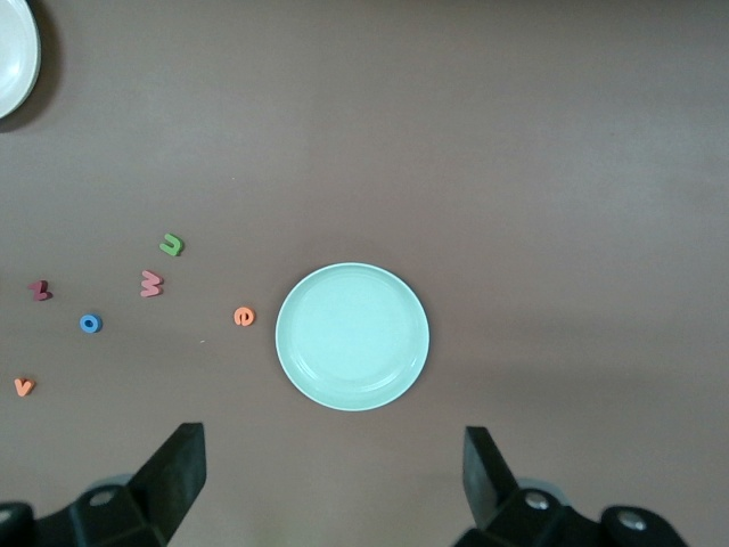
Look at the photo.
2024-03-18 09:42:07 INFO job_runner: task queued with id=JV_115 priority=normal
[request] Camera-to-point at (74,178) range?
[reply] 57 centimetres
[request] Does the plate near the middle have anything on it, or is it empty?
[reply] The plate near the middle is empty.
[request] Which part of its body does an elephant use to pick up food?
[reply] Its trunk
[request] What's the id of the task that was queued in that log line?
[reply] JV_115
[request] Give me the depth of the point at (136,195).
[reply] 57 centimetres
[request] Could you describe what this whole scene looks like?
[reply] A turquoise plate sits on a plain grey-brown surface, with several small colourful letter-like pieces scattered to its left. Part of a pale plate shows in the top left corner, and two black gripper fingers reach in from the bottom.
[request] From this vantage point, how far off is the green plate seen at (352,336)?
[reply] 59 centimetres
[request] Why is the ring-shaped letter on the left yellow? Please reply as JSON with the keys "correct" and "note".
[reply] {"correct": false, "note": "The ring-shaped letter is blue, not yellow."}
